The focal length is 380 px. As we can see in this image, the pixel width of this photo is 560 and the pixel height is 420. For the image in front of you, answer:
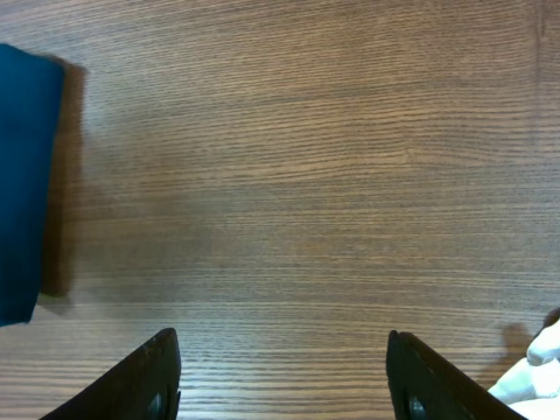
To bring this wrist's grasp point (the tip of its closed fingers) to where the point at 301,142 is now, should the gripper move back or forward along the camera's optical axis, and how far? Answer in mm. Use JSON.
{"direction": "forward", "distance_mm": 154}

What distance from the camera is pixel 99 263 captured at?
0.287 m

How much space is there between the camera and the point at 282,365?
0.269 metres

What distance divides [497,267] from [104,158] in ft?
0.912

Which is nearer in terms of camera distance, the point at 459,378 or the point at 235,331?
the point at 459,378

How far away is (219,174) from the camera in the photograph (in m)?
0.261

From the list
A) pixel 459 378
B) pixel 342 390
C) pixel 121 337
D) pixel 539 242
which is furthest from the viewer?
pixel 121 337

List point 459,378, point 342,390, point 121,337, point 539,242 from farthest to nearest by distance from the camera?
point 121,337
point 342,390
point 539,242
point 459,378

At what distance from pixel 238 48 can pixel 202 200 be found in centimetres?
10.4

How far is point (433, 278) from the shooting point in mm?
243

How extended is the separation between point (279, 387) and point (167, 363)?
0.211 m

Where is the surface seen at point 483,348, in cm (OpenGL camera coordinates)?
(13.3, -9.0, -24.2)

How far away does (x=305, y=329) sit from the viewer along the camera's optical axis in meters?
0.263

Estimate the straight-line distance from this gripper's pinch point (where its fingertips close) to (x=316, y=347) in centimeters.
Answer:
18.0

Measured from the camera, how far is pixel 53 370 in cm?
30.7

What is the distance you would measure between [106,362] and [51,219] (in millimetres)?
117

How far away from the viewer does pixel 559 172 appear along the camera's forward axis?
0.221 metres

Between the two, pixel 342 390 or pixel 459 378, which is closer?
pixel 459 378

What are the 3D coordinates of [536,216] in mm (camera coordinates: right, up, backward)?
(158, -4, -227)

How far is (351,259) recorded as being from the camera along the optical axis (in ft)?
0.824

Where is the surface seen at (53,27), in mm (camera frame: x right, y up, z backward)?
(-161, 130, -272)

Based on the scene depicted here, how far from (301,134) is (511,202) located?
5.43 inches

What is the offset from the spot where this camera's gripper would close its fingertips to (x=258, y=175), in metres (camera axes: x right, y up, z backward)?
(-0.017, 0.058, -0.162)

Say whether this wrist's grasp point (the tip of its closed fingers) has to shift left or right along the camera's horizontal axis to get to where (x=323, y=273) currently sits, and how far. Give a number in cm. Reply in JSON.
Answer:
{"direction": "right", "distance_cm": 2.7}

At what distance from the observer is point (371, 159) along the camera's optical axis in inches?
9.50

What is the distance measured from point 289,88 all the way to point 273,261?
117 mm

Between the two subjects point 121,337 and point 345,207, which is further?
point 121,337
